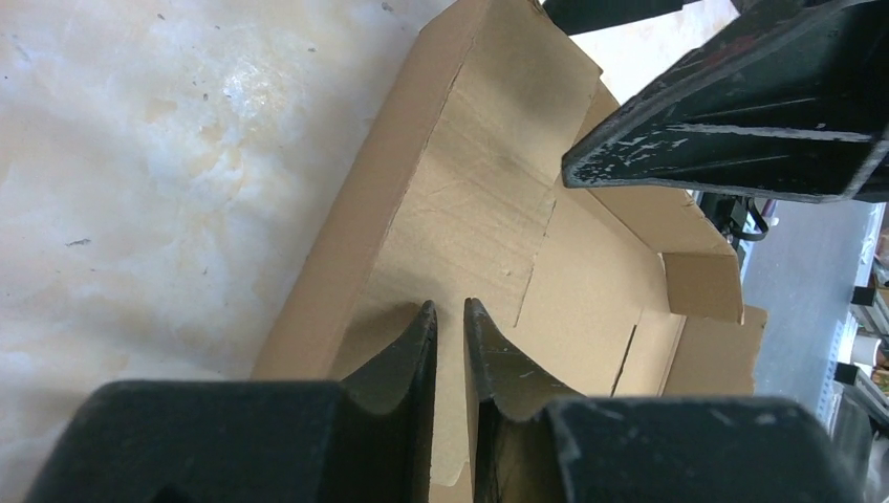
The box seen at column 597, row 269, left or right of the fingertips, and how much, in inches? right 4.0in
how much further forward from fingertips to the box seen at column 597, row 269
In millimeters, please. ~116mm
